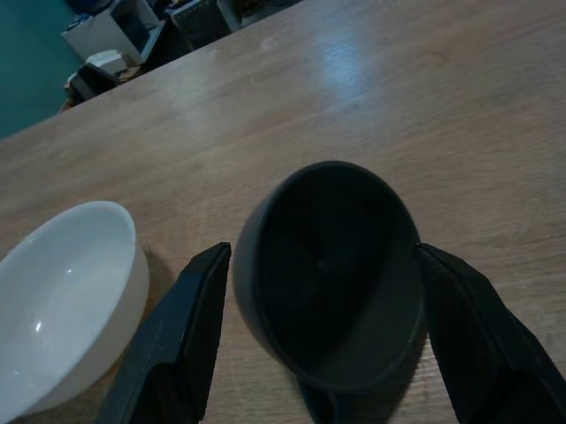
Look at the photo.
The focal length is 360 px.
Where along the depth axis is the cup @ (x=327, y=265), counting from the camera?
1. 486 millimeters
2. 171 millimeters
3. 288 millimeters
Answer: 2.
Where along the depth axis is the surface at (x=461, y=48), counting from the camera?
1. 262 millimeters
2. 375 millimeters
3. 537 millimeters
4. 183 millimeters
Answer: 1.
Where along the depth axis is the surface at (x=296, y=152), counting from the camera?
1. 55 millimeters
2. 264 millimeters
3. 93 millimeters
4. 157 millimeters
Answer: 2.
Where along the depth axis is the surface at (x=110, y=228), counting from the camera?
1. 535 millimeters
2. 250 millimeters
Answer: 2.
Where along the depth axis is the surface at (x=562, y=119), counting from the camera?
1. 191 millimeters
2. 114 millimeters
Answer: 1.
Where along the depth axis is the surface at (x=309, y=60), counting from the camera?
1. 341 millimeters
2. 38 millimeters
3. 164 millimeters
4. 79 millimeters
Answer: 1.
